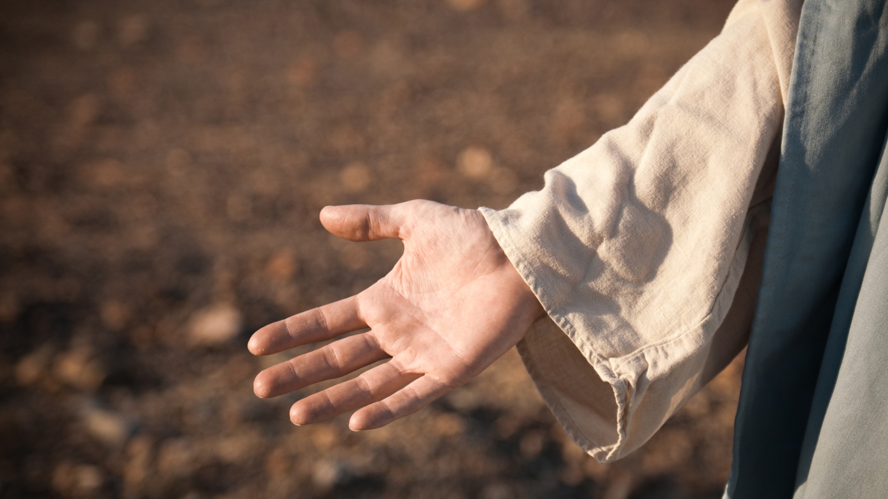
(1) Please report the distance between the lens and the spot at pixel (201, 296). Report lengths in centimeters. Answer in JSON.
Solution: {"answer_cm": 82.5}
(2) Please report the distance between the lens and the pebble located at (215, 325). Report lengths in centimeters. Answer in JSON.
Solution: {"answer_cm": 78.0}
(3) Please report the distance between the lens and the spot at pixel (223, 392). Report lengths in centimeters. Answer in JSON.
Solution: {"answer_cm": 70.4}
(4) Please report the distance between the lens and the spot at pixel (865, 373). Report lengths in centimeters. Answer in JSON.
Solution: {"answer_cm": 30.5}
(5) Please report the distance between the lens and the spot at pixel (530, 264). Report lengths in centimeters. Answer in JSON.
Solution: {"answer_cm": 34.7}
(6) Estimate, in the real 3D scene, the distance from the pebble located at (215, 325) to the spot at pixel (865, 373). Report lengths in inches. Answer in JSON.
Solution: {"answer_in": 24.8}
